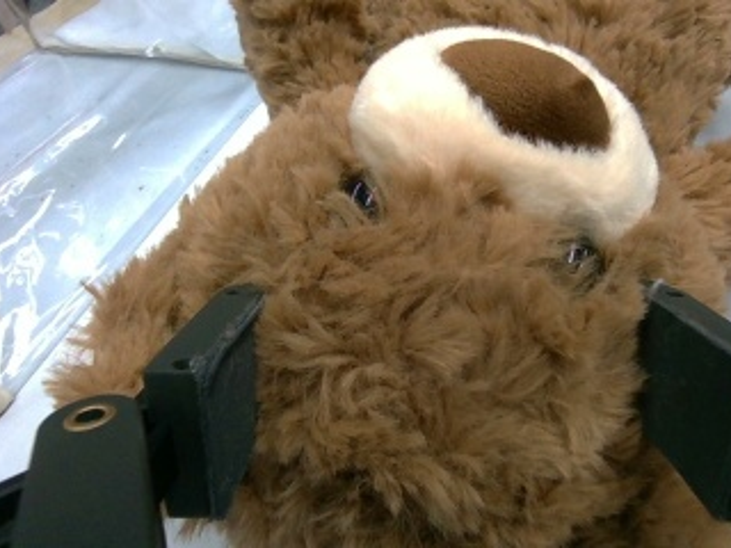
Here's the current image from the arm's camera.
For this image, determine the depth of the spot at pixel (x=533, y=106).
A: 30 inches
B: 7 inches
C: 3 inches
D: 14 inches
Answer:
C: 3 inches
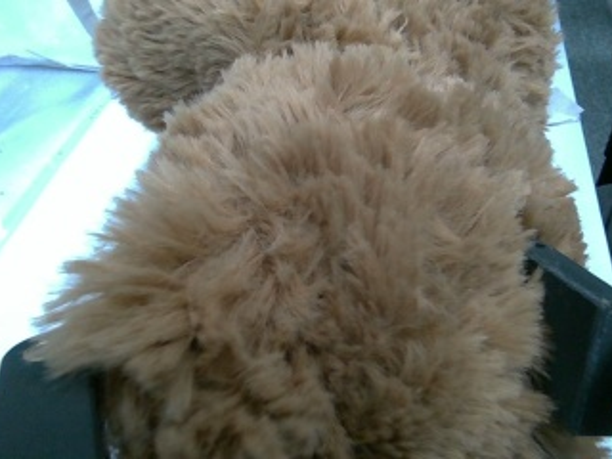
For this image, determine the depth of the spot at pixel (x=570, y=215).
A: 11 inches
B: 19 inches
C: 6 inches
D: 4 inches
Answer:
D: 4 inches
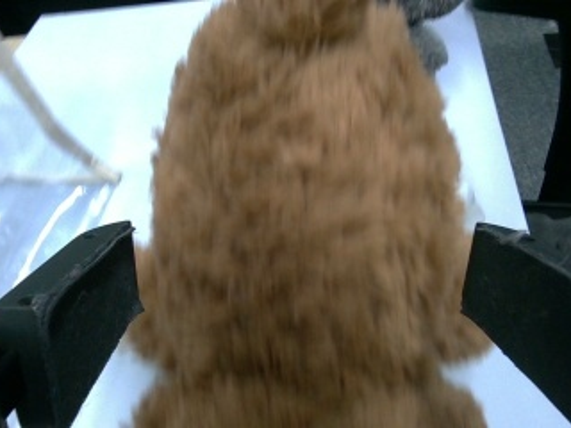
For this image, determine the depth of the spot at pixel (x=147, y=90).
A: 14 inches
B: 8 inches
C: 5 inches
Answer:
A: 14 inches
